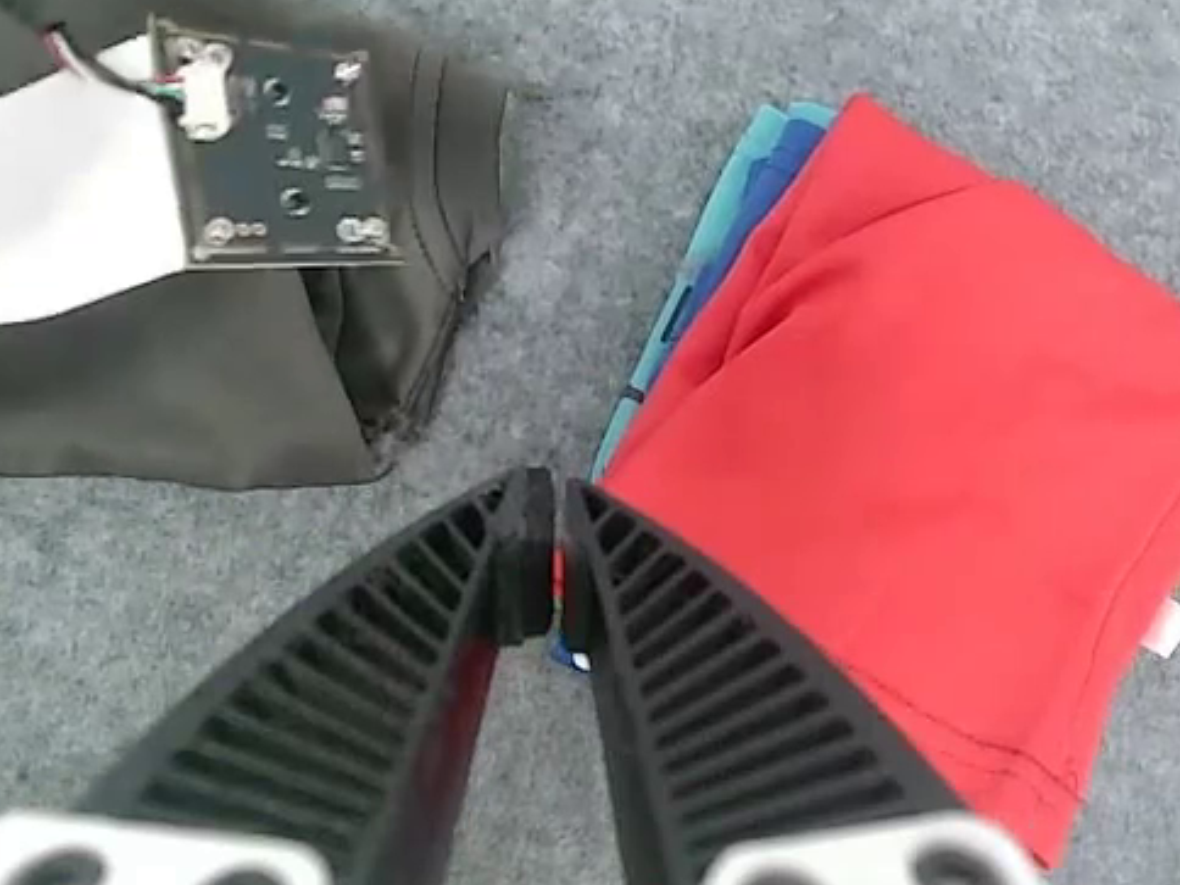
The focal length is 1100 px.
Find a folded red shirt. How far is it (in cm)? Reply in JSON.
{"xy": [949, 447], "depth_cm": 29.0}
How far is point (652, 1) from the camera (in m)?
0.347
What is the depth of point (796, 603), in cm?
27.7
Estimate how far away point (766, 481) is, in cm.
28.2
